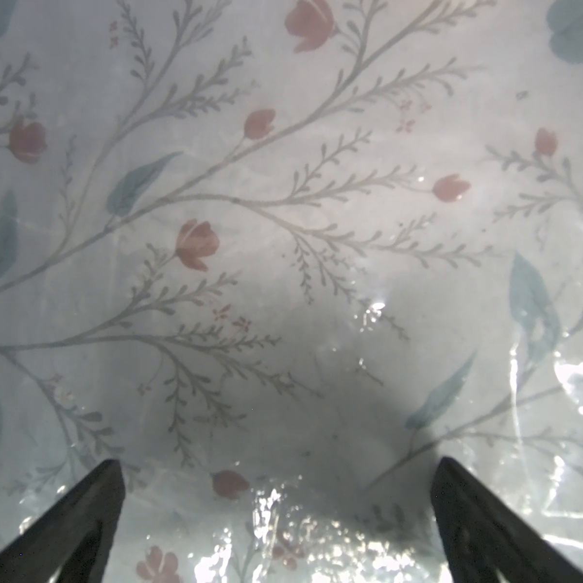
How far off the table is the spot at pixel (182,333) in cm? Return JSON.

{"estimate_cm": 0.0}

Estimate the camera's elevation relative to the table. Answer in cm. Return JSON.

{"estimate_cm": 10.3}

